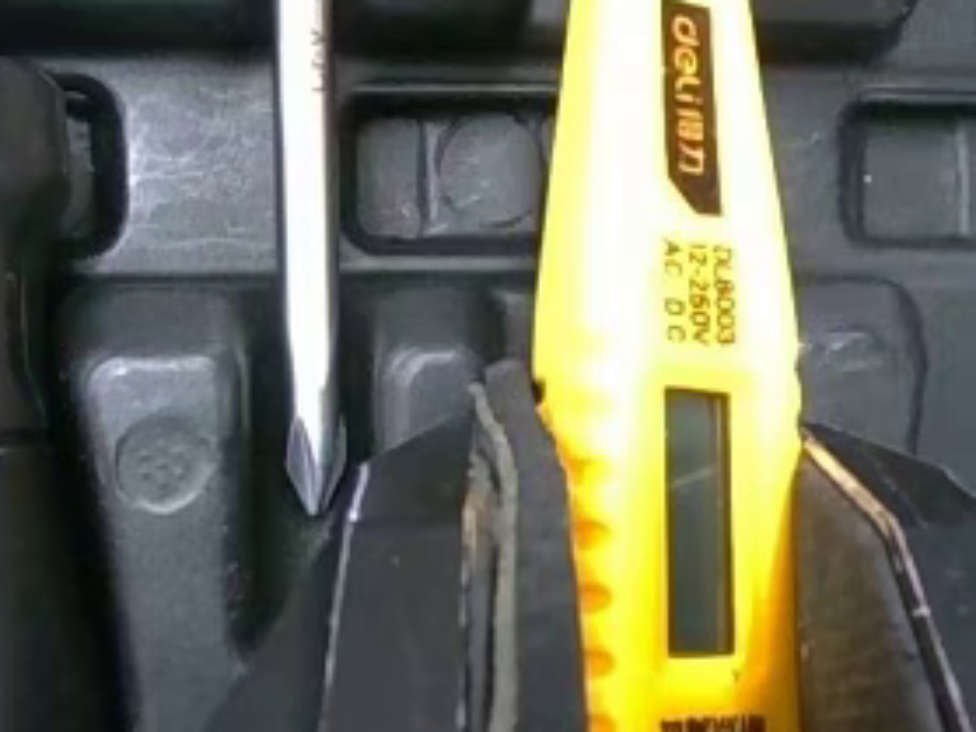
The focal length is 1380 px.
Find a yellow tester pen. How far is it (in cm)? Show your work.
Position in the image: (669, 316)
Endpoints: (540, 380), (792, 367)
Span in pixels = √((792 − 540)² + (380 − 367)²) = 252 px
Physical span ≈ 1.7 cm
Depth = focal length × physical span / span in pixels = 1380 × 1.7 / 252 = 9.3 cm
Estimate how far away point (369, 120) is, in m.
0.105
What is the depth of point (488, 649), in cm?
6.9
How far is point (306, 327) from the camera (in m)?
0.098
